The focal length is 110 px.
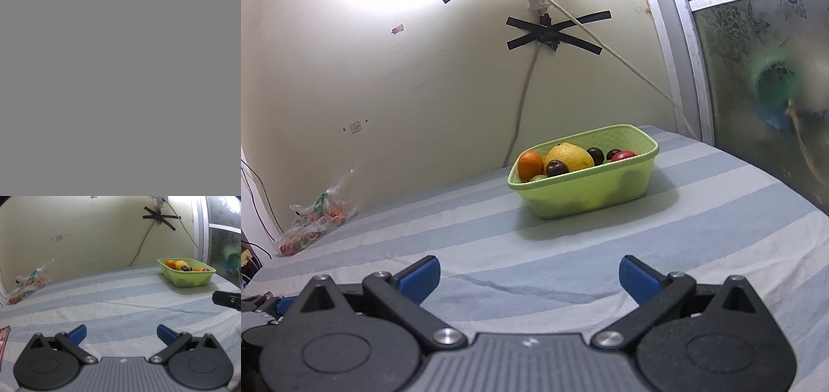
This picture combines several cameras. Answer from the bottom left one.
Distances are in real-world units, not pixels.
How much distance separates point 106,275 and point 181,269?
11.84 inches

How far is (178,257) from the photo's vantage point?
22.65 inches

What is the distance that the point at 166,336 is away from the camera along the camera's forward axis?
0.109m

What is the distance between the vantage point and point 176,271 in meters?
0.258

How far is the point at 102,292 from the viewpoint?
0.323 meters

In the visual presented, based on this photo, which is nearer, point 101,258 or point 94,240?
point 94,240

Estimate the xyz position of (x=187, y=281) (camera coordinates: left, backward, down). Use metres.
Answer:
(-0.180, -0.273, -0.047)

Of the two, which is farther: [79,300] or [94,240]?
[94,240]

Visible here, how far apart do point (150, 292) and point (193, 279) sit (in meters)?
0.134

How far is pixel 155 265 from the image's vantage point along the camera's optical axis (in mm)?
511

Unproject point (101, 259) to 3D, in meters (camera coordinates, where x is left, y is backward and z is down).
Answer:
(0.109, -0.522, -0.193)

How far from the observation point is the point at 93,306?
0.265 metres

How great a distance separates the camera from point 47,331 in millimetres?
202

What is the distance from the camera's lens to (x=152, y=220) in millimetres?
450

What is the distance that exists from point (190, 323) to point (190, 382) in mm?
174

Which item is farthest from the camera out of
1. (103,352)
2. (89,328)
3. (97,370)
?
(89,328)

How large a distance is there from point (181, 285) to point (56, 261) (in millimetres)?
560

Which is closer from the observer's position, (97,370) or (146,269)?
(97,370)

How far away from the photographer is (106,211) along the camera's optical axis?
15.78 inches

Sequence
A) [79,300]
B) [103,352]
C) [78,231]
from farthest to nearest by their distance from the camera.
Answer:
[78,231] → [79,300] → [103,352]

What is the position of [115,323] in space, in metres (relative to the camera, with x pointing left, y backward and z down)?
(0.014, -0.208, 0.047)

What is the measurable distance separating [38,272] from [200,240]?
930 millimetres

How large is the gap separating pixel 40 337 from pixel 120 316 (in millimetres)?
165
